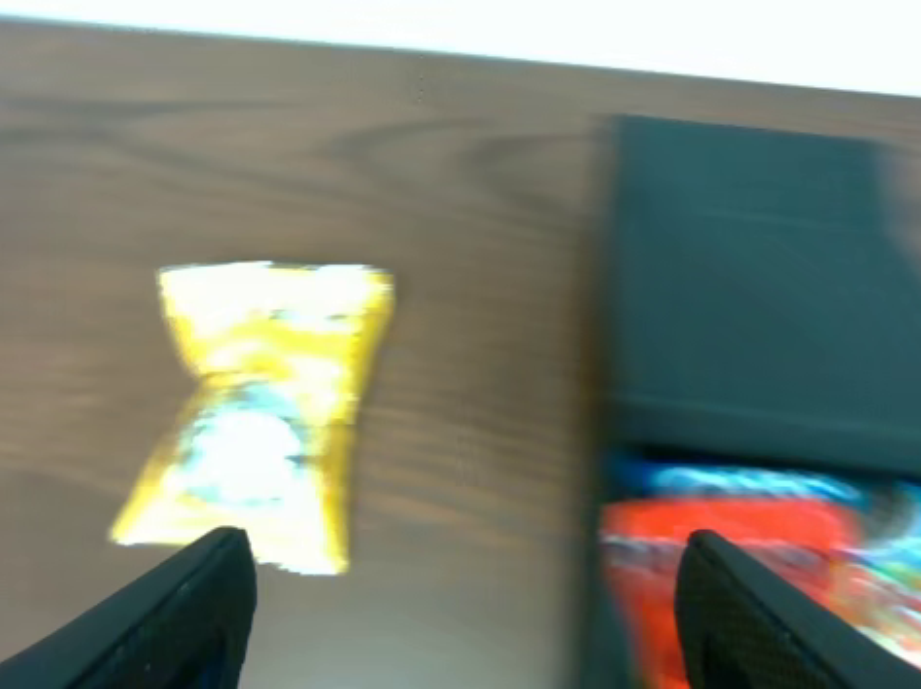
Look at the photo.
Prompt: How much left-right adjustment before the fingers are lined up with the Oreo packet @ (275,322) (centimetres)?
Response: Left 10.3 centimeters.

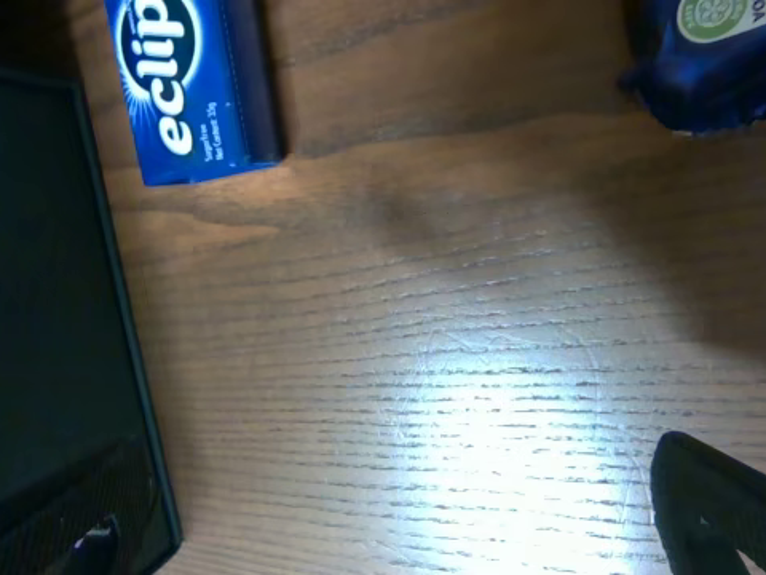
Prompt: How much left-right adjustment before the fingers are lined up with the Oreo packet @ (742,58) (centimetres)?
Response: Right 6.1 centimeters.

